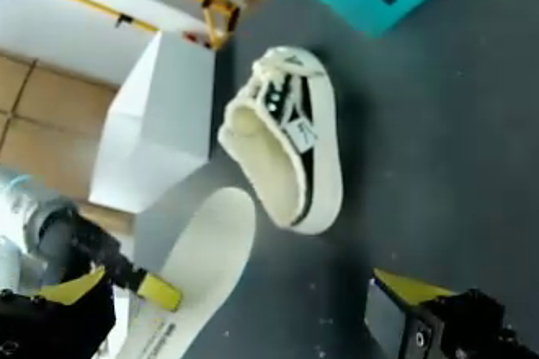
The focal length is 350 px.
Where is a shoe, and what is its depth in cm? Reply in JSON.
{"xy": [280, 121], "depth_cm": 35.5}
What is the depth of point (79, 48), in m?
1.845
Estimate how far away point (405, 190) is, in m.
0.294
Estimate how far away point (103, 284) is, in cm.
10.3
